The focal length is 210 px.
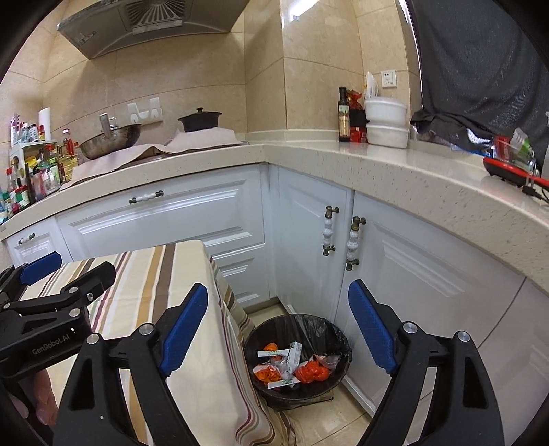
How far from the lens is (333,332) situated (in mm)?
517

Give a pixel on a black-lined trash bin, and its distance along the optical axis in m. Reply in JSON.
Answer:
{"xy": [296, 320], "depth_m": 0.572}

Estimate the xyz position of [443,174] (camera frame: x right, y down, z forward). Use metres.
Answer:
(0.210, -0.072, 0.198)

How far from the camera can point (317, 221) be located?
51.9 cm

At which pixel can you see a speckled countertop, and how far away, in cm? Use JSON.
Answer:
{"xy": [395, 172], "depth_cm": 25.2}

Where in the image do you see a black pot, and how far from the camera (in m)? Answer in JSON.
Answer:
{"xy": [199, 120], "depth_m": 0.757}

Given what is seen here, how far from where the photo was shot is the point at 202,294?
0.110m

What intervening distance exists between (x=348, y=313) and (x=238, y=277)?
1.652ft

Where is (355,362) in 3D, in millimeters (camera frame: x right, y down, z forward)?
(219, 370, 478)

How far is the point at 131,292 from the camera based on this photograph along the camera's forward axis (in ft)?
1.124

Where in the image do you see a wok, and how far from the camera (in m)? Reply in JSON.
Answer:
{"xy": [110, 136], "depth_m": 0.544}

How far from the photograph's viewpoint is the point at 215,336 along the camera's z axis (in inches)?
10.92

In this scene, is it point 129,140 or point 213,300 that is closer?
point 213,300

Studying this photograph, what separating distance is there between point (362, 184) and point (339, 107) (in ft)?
1.893

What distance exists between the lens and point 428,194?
0.212m

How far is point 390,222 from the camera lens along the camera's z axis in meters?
0.316

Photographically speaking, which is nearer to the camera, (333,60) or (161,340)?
(161,340)

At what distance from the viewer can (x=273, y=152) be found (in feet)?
1.967

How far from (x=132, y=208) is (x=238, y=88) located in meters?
0.923

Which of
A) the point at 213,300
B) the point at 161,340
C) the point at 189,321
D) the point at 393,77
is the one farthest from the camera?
the point at 393,77

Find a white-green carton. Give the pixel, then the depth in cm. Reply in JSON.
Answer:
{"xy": [293, 355], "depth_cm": 49.8}
